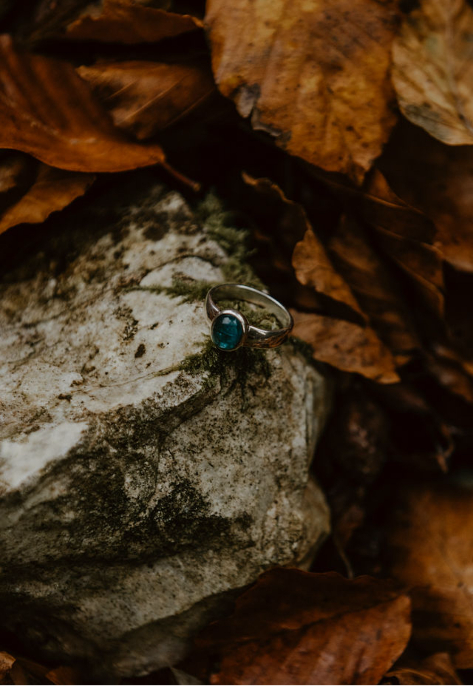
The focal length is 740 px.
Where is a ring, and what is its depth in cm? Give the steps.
Location: (238, 324)
Opposite edges: (205, 307), (290, 332)
Apparent span = sqrt((290 - 205)**2 + (332 - 307)**2) = 89 px
Actual span ~ 2.1 cm
Depth = focal length * actual span / apparent span = 740 * 2.1 / 89 = 17.5 cm
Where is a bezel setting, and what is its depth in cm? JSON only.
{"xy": [241, 321], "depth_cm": 17.1}
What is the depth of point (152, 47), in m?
0.20
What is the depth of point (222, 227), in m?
0.20
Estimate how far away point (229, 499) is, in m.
0.17
